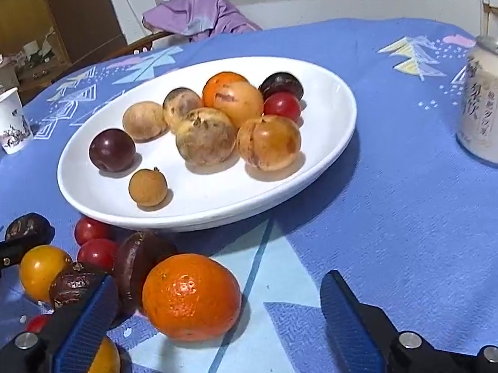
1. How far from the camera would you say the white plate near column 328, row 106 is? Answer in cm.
The depth is 25.3 centimeters.
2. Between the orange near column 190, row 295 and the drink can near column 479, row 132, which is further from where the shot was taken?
I think the drink can.
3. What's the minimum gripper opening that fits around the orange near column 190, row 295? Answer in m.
0.045 meters, roughly.
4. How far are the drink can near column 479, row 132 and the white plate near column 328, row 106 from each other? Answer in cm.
About 13.0 centimeters apart.
